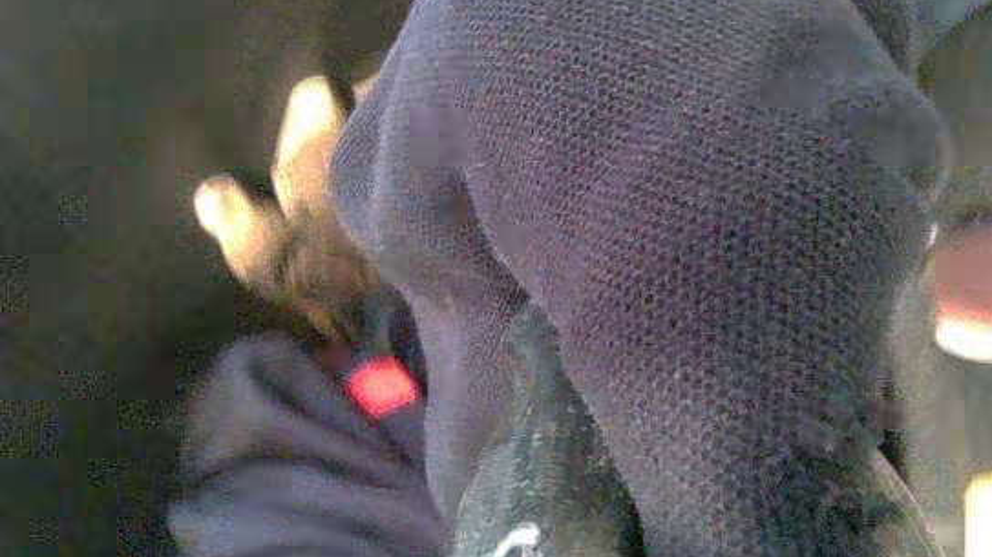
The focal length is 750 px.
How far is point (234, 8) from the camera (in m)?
0.220
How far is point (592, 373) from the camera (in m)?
0.060
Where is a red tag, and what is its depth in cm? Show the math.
Pixel: (379, 386)
Opposite edges: (356, 399), (408, 373)
Apparent span = √((408 - 356)² + (399 - 373)²) = 58 px
Physical span ≈ 1.9 cm
Distance = focal length × physical span / apparent span = 750 × 1.9 / 58 = 24.6 cm
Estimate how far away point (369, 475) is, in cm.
23.2
